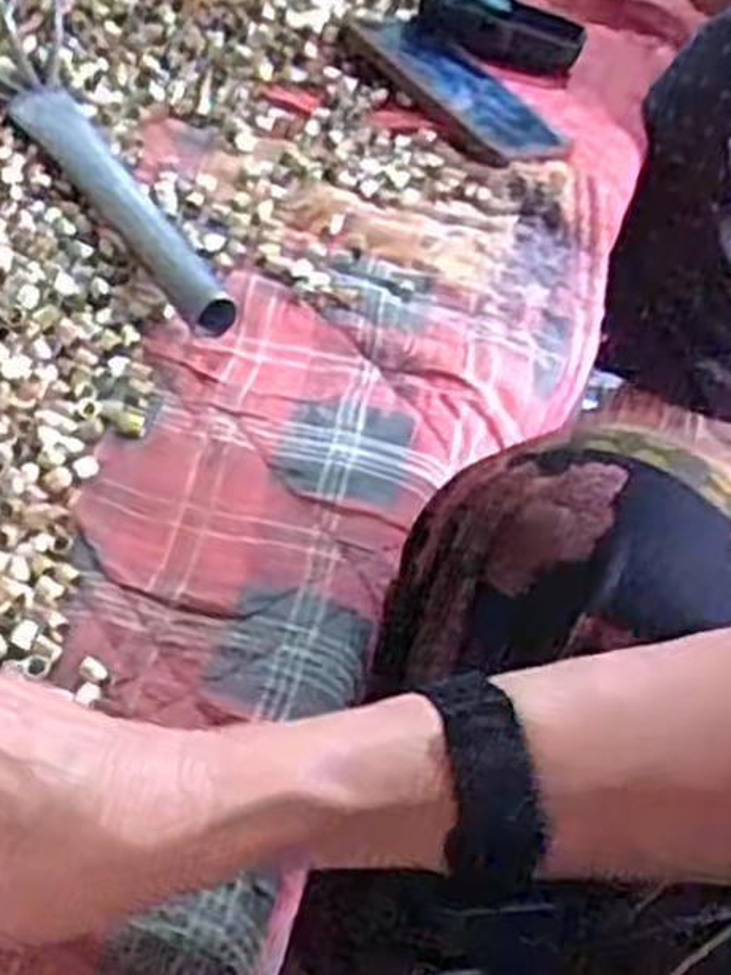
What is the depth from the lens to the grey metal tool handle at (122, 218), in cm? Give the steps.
Edges: (25, 91), (230, 328)
Physical span across the line of sight: about 16.3 cm
Span in the image = sqrt((230 - 25)^2 + (328 - 91)^2) = 313 px
Focal length: about 1120 px
Distance = focal length * physical span / span in the image = 1120 * 16.3 / 313 = 58.3 cm
